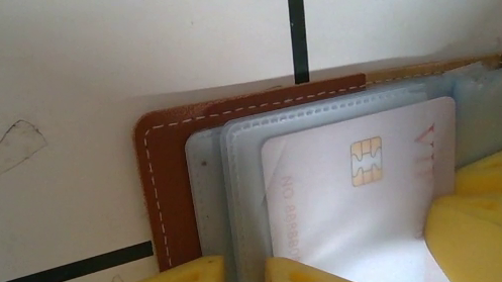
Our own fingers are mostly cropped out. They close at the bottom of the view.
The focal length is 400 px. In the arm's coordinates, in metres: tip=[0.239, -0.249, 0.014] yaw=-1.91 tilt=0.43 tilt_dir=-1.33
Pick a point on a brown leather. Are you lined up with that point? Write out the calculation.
Brown leather: pixel (163, 131)
Spot straight below the gripper: (244, 275)
Offset right in the picture ≈ -0.017 m
Offset up in the picture ≈ 0.035 m
Picture right, in the arm's axes = (cos(yaw), sin(yaw)) = (cos(-1.91), sin(-1.91)) = (-0.333, -0.943)
Picture up, in the arm's axes = (-sin(yaw), cos(yaw)) = (0.943, -0.333)
Move = offset right × picture right + offset up × picture up = -0.017 × (-0.333, -0.943) + 0.035 × (0.943, -0.333) = (0.039, 0.004) m
Target = tip + move = (0.239, -0.249) + (0.039, 0.004) = (0.278, -0.245) m
Length of the move = √(0.039² + 0.004²) = 0.039 m
Lined up (within 0.02 m)? 0.039 ≥ 0.02, so no
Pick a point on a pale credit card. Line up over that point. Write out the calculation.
Pale credit card: pixel (352, 185)
Spot straight below the gripper: (244, 275)
Offset right in the picture ≈ 0.027 m
Offset up in the picture ≈ 0.020 m
Picture right, in the arm's axes = (cos(yaw), sin(yaw)) = (cos(-1.91), sin(-1.91)) = (-0.333, -0.943)
Picture up, in the arm's axes = (-sin(yaw), cos(yaw)) = (0.943, -0.333)
Move = offset right × picture right + offset up × picture up = 0.027 × (-0.333, -0.943) + 0.020 × (0.943, -0.333) = (0.010, -0.032) m
Target = tip + move = (0.239, -0.249) + (0.010, -0.032) = (0.249, -0.281) m
Length of the move = √(0.010² + (-0.032)²) = 0.034 m
Lined up already (within 0.02 m)? 0.034 ≥ 0.02, so no
